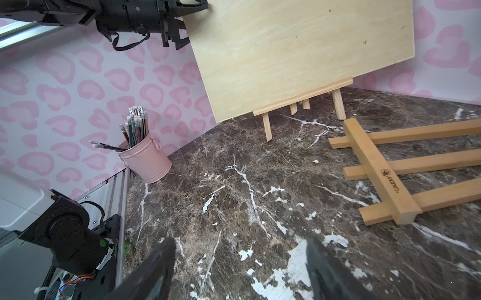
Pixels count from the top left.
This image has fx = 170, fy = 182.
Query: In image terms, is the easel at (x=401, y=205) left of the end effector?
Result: Nope.
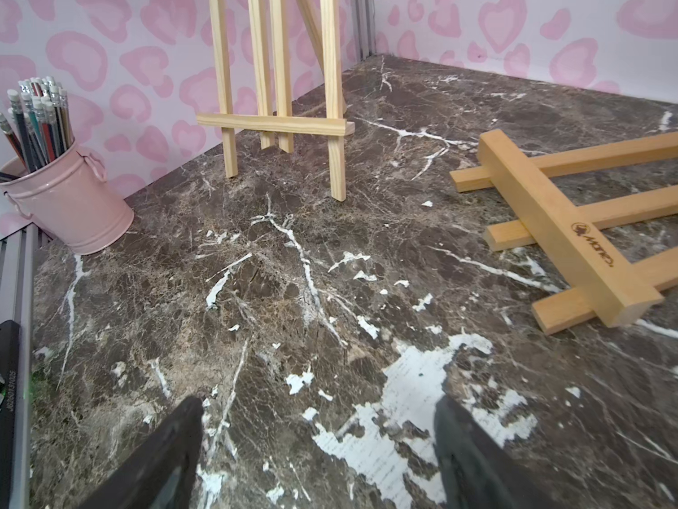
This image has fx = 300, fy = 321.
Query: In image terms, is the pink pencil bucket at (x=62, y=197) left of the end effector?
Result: Yep.
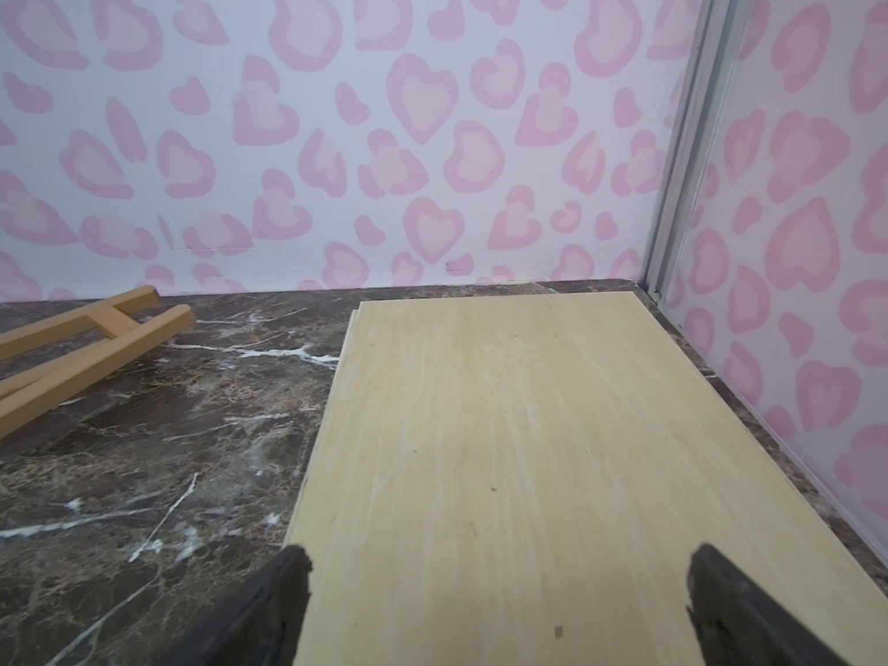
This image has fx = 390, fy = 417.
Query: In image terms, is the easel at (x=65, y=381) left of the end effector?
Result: Yep.
